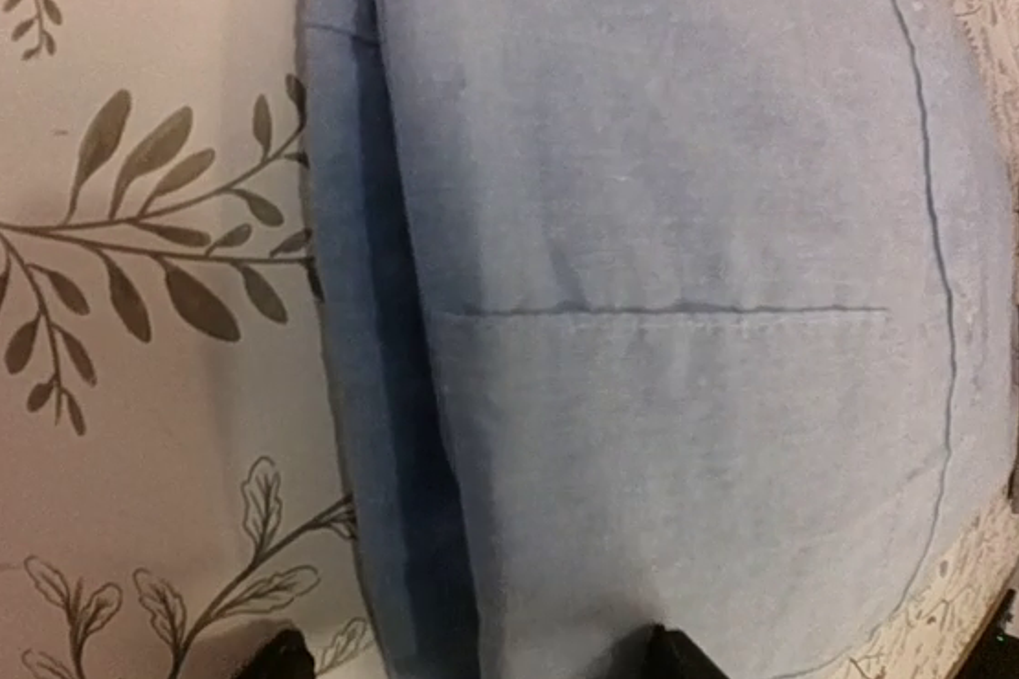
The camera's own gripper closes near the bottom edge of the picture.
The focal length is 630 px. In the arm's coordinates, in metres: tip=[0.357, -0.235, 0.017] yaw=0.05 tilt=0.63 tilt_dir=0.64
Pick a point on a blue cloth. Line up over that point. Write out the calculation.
Blue cloth: pixel (660, 188)
Going straight down, the gripper lands at: (471, 653)
Error right in the image: about 0.040 m
Error up in the image: about 0.078 m
Image right, in the arm's axes = (cos(yaw), sin(yaw)) = (cos(0.05), sin(0.05)) = (0.999, 0.050)
Image up, in the arm's axes = (-sin(yaw), cos(yaw)) = (-0.050, 0.999)
Move = error right * image right + error up * image up = 0.040 * (0.999, 0.050) + 0.078 * (-0.050, 0.999) = (0.036, 0.080) m
Target = tip + move = (0.357, -0.235) + (0.036, 0.080) = (0.393, -0.155) m
Length of the move = sqrt(0.036^2 + 0.080^2) = 0.088 m
Already lined up (within 0.02 m)? 0.088 >= 0.02, so no
